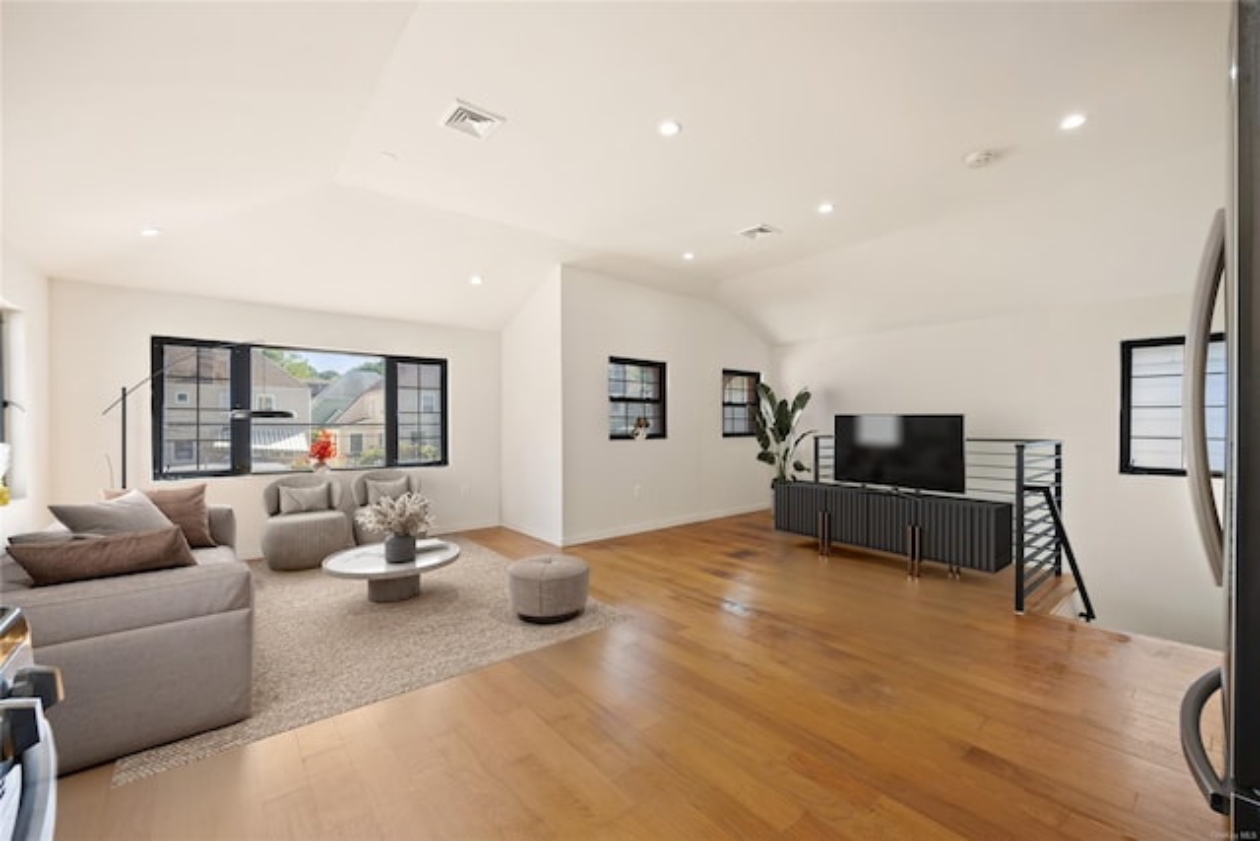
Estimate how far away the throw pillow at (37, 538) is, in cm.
255.8
